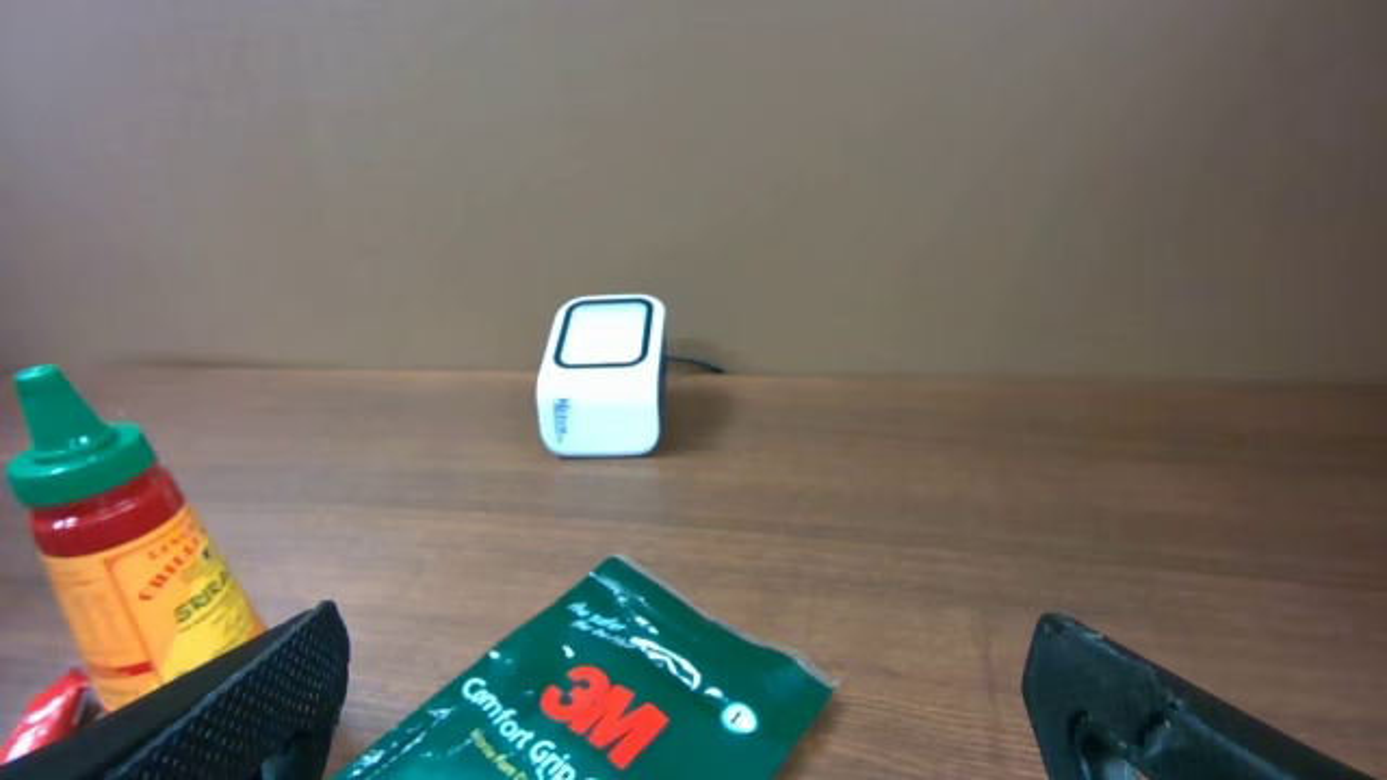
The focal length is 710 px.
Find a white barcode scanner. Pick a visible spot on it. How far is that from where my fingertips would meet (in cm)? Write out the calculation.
Where the fingertips would meet: at (685, 645), depth ≈ 9.5 cm
White barcode scanner: at (599, 391), depth ≈ 50.4 cm
Forward = object depth − fingertip depth = 50.4 − 9.5 = 40.9 cm
Right of the fingertips ≈ -6.3 cm
Down from the fingertips ≈ -3.2 cm
Straight-line distance = √(forward² + right² + down²) = √(40.9² + (-6.3)² + (-3.2)²) = 41.5 cm
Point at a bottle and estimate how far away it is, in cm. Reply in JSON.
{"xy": [152, 596], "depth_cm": 25.5}
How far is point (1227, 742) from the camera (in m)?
0.061
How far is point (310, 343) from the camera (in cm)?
72.9
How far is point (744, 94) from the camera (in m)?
0.542
